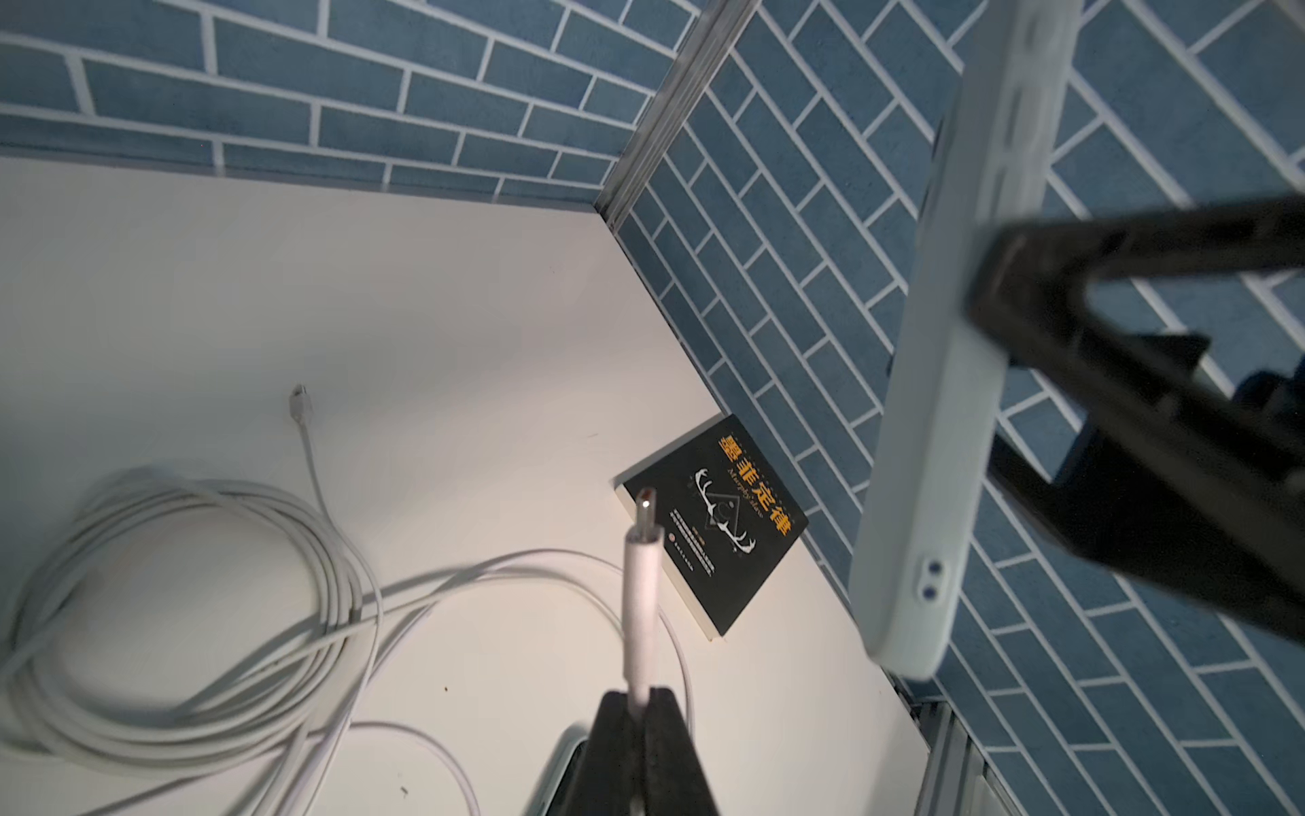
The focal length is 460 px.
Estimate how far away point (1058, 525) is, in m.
0.122
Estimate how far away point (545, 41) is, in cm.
42.7
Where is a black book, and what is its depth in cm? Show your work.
Location: (731, 519)
Endpoints: (672, 446), (761, 584)
Apparent size = sqrt((761 - 672)^2 + (584 - 446)^2) = 164 px
Physical size ≈ 14.9 cm
Depth = focal length * physical size / apparent size = 460 * 14.9 / 164 = 41.8 cm
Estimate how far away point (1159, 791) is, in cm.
42.3
